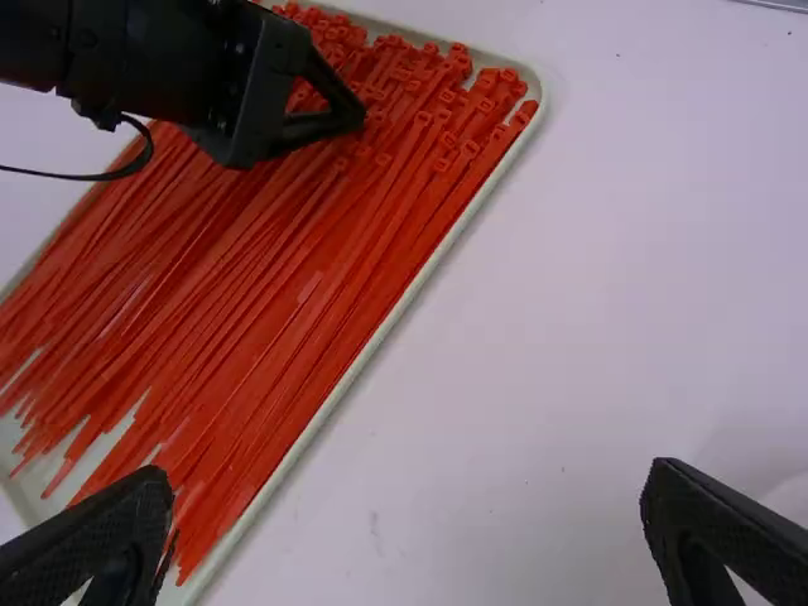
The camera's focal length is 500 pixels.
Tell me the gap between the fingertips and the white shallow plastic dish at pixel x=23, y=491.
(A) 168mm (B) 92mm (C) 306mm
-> (C) 306mm
